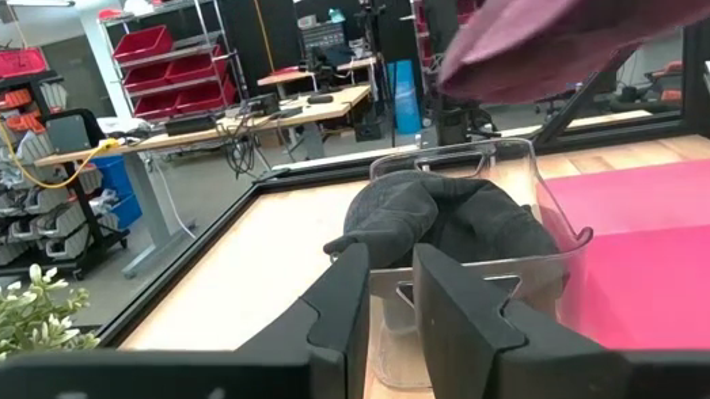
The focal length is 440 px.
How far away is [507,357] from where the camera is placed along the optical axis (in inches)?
2.30

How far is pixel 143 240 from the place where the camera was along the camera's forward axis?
10.190 ft

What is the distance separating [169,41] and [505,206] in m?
4.67

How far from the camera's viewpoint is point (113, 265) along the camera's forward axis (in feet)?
9.33

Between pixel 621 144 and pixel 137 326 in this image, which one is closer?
pixel 137 326

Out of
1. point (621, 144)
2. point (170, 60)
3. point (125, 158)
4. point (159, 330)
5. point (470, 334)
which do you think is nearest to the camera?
point (470, 334)

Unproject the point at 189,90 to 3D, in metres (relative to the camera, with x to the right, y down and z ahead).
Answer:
(-1.674, -1.105, 4.394)

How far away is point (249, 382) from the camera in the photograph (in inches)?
1.35

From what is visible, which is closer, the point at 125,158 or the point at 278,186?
the point at 278,186

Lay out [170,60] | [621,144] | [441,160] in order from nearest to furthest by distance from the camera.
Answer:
[441,160]
[621,144]
[170,60]

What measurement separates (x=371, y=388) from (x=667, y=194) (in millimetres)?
343

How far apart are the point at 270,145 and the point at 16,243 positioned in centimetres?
182.7

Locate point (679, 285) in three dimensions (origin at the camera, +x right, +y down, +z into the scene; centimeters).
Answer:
(27.2, 7.2, 36.8)

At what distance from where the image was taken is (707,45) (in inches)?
24.55

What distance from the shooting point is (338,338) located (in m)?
0.06

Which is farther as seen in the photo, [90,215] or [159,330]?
[90,215]

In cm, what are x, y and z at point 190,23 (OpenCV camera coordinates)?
(-165.2, -176.7, 434.6)

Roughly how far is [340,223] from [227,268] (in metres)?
0.16

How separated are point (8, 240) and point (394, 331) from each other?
11.244 ft

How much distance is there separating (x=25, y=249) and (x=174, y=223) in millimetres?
1007

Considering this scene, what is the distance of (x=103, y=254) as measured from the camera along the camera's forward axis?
9.708ft

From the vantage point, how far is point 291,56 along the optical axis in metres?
4.21

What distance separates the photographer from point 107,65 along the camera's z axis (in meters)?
4.57
